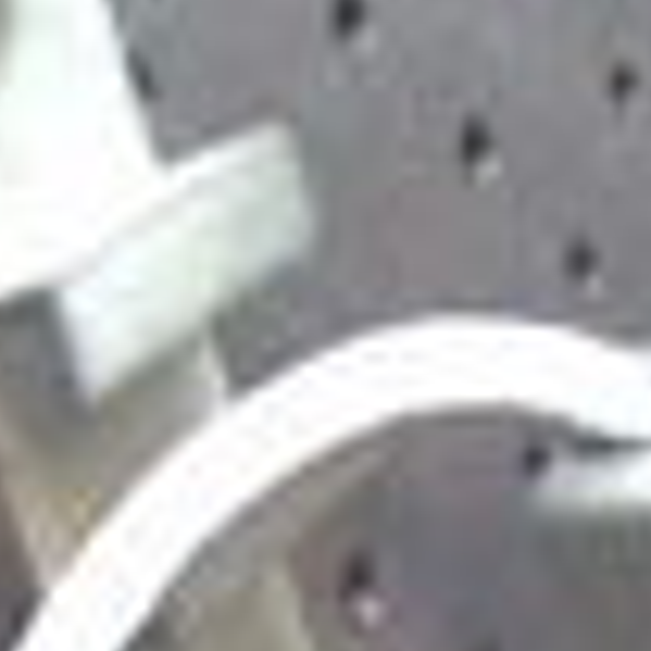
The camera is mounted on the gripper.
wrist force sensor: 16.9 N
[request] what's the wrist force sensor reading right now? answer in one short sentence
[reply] the wrist force sensor reads 16.9 N.
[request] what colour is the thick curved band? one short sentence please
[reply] the curved band is white.
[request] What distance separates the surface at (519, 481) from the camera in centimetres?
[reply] The camera's distance to the surface at (519, 481) comes out to 19 centimeters.
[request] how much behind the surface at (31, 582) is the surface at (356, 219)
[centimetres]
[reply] The additional distance from the camera to the surface at (356, 219), beyond the surface at (31, 582), is 3 centimeters.
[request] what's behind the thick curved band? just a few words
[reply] a grey surface with small holes
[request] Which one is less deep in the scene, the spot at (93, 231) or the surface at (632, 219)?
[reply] The nearer to the camera, of the spot at (93, 231) and the surface at (632, 219), is the spot at (93, 231).
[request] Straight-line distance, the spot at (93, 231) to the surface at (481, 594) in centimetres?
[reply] Straight-line distance, the spot at (93, 231) to the surface at (481, 594): 8 centimeters.
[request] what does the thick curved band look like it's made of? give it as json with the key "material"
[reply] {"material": "plastic"}
